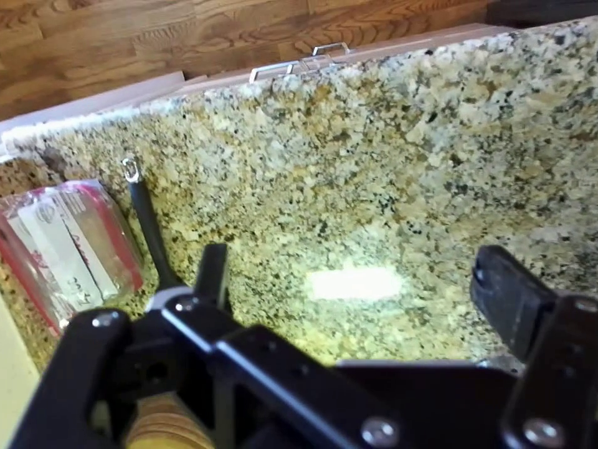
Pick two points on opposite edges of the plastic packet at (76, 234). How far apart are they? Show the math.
True span ≈ 15.8 cm
Endpoints: (12, 270), (118, 211)
Apparent span = √((118 - 12)² + (270 - 211)²) = 121 px
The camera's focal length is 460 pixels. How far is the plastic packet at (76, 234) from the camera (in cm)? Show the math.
Depth = focal length × true span / apparent span = 460 × 15.8 / 121 = 60.1 cm
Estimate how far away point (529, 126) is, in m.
0.471
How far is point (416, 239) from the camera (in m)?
0.548
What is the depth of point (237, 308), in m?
0.656
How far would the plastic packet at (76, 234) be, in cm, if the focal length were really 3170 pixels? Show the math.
Depth = focal length × true span / apparent span = 3170 × 15.8 / 121 = 413.9 cm
